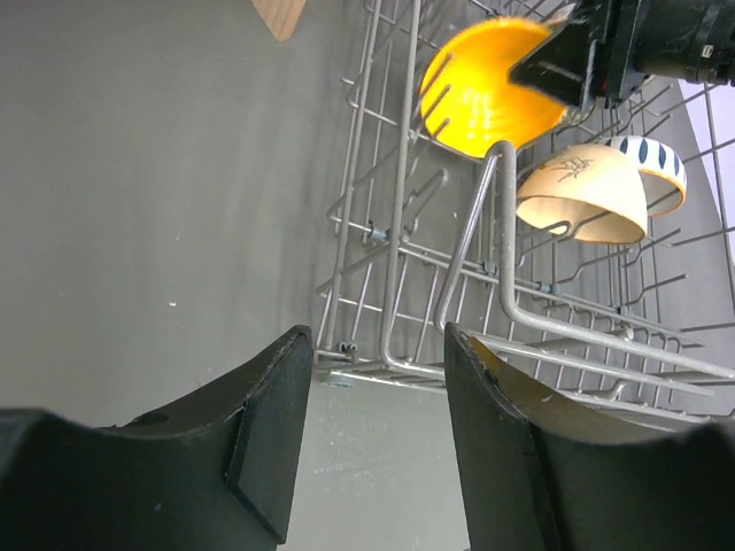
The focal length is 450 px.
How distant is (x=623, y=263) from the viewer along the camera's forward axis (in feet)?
1.810

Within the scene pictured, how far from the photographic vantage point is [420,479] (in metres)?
0.372

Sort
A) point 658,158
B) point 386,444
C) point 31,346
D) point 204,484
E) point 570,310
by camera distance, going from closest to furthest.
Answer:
point 204,484 → point 31,346 → point 386,444 → point 658,158 → point 570,310

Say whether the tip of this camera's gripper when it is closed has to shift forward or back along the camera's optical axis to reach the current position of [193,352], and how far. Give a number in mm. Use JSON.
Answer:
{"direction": "forward", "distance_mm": 169}

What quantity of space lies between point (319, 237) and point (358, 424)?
0.517 ft

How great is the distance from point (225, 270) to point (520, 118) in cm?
28.4

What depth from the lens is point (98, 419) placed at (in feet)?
0.934

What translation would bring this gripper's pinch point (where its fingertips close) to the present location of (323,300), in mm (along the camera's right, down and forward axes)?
(-42, 1, 222)

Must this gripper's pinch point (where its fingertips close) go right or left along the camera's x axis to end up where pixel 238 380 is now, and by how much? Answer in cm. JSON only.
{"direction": "left", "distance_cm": 3.0}

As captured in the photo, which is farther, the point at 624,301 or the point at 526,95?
the point at 624,301

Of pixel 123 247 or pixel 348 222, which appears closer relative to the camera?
pixel 123 247

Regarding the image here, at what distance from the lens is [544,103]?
37.8 cm

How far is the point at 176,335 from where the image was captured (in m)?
0.316

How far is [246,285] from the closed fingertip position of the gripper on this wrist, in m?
0.221

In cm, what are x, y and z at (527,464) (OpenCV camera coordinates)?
(2.2, 2.7, 6.4)

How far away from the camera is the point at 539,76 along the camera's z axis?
14.03 inches

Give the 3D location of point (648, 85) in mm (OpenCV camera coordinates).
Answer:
(426, -295, 687)

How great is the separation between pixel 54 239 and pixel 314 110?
23.3cm

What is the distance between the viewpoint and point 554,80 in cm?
35.1

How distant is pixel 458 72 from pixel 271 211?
0.645 ft

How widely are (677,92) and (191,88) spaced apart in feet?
2.473

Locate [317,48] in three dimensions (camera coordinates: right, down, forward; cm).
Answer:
(-5.4, -21.8, 42.8)

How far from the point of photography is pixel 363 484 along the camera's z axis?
34.9cm

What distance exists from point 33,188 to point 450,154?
0.361 meters

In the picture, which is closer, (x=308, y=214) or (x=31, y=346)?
(x=31, y=346)

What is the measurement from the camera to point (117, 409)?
29.1 centimetres

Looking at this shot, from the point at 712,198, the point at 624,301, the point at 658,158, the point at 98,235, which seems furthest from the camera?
the point at 712,198
